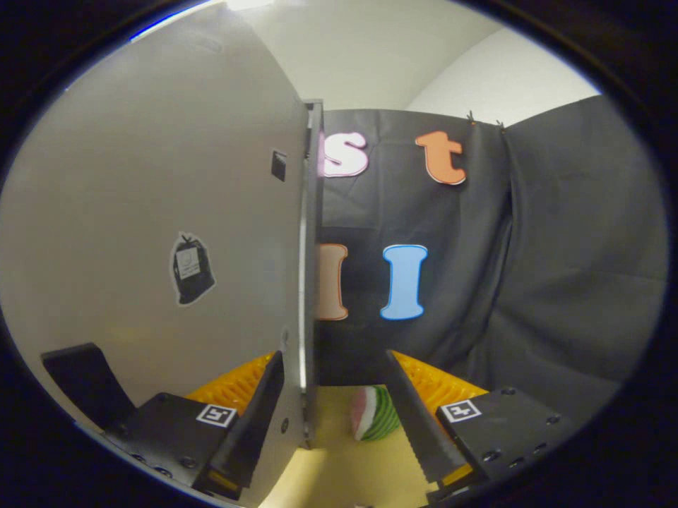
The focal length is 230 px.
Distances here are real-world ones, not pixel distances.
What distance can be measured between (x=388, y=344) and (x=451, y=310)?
28.3 cm

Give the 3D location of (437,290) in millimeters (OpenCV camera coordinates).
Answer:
(362, 150, 787)

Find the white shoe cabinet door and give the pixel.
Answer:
(147,212)

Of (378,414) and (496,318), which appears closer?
(378,414)

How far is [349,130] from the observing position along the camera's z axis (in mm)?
817

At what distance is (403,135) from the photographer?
788 mm

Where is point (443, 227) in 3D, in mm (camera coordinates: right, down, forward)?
(382, -114, 781)

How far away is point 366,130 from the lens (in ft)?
2.65

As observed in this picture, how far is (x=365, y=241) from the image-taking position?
2.653 ft

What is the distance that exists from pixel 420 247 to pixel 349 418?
72.8 centimetres

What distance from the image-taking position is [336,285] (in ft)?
2.67

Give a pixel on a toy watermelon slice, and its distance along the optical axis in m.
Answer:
(376, 415), 0.503 m

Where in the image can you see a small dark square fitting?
(277, 165)

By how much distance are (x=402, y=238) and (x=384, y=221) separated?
95 millimetres

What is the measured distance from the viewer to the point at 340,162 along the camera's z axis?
814 mm

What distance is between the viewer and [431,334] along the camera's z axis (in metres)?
0.79

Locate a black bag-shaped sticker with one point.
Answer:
[192,270]

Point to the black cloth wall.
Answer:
[551,268]

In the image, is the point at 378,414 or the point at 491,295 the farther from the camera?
the point at 491,295

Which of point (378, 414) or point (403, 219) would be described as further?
point (403, 219)

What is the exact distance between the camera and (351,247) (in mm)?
813

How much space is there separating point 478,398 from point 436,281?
78.3cm

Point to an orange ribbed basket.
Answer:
[444, 384]
